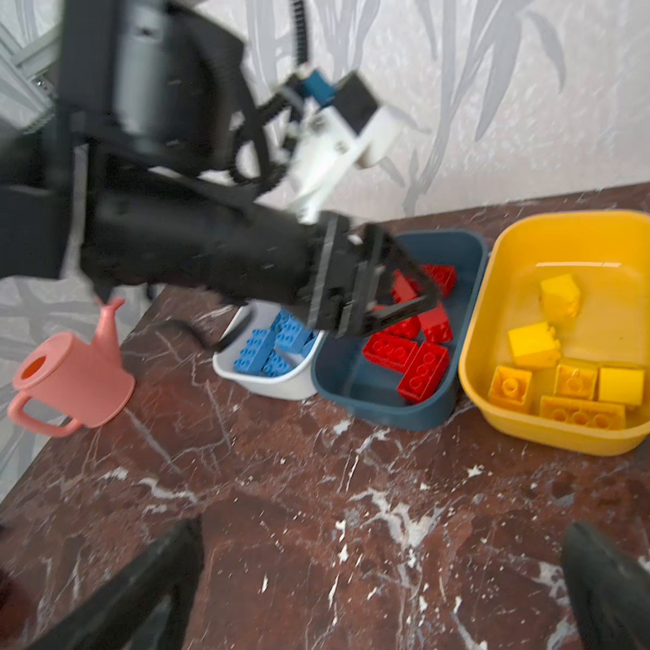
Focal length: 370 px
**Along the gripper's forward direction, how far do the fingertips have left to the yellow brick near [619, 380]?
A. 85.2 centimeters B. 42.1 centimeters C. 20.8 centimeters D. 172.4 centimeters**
C. 20.8 centimeters

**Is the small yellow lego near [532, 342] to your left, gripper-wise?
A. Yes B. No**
B. No

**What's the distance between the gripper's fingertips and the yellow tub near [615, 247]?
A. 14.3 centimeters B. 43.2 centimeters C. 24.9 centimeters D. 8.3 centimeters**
B. 43.2 centimeters

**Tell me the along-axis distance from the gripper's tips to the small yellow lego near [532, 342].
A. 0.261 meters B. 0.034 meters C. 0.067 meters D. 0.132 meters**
A. 0.261 meters

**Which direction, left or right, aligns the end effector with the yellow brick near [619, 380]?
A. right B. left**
A. right

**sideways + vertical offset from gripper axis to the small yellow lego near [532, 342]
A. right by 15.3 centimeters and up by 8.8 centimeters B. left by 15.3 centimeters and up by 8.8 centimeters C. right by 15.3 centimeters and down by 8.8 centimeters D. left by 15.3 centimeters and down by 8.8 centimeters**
C. right by 15.3 centimeters and down by 8.8 centimeters

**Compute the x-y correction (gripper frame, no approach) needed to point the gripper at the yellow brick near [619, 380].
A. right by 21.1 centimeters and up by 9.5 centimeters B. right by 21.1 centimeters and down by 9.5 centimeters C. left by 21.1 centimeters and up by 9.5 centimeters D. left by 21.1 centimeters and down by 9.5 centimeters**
B. right by 21.1 centimeters and down by 9.5 centimeters

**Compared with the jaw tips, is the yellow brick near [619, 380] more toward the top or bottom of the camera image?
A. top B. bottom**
A. top

